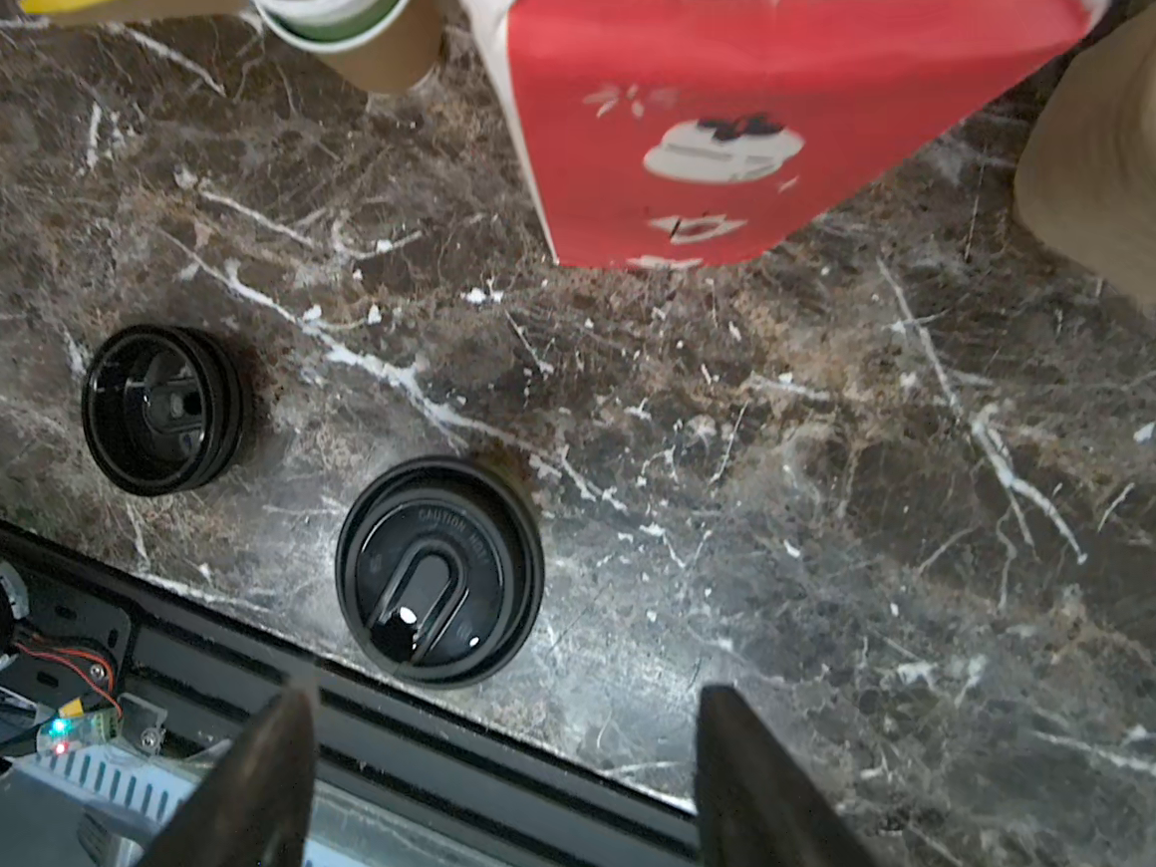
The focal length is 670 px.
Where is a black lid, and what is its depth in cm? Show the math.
Pixel: (440, 555)
Endpoints: (337, 572), (542, 572)
Apparent span = 542 - 337 = 205 px
Actual span ≈ 8.4 cm
Distance = focal length * actual span / apparent span = 670 * 8.4 / 205 = 27.5 cm
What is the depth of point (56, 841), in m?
0.414
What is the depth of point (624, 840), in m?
0.366
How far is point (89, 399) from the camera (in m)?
0.382
